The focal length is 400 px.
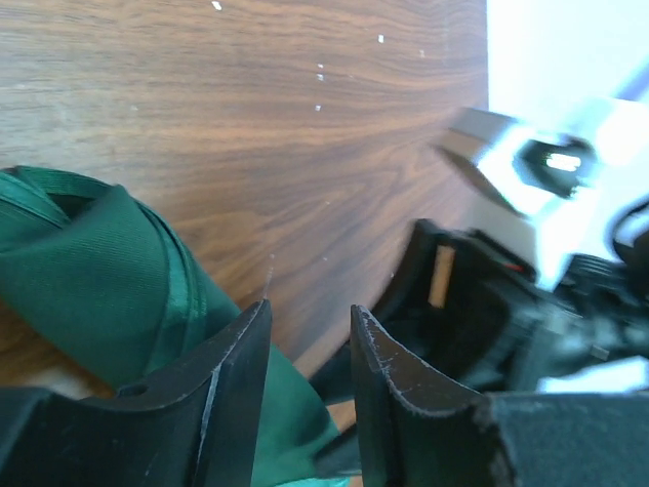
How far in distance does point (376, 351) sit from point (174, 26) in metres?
0.16

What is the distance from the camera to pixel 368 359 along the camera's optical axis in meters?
0.09

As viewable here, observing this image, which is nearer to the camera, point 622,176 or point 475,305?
point 475,305

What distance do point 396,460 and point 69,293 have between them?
4.13 inches

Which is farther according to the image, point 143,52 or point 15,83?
point 143,52

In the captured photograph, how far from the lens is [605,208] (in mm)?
604

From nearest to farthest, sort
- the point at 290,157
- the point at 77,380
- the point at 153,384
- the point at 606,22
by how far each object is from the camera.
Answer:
the point at 153,384
the point at 77,380
the point at 290,157
the point at 606,22

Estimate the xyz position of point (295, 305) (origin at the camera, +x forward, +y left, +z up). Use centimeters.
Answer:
(24.8, 1.8, -3.8)

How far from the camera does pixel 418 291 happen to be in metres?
0.21

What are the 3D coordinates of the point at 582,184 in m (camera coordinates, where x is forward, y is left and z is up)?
(0.152, -0.101, 0.023)

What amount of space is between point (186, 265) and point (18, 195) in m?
0.05

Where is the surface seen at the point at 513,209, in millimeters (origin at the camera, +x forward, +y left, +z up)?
(163, -78, 14)

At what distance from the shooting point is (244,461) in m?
0.10

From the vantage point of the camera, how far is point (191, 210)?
182 millimetres

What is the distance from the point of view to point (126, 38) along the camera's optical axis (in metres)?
0.15

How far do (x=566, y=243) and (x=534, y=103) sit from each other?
0.55m

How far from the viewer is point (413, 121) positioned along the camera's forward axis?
1.224ft

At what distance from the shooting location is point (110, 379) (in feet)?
0.45

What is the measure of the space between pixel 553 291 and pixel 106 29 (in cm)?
22.3

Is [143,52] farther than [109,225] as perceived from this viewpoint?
Yes

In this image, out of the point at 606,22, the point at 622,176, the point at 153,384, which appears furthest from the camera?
the point at 622,176

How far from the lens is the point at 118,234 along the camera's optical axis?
0.396 ft

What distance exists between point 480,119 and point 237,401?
142mm
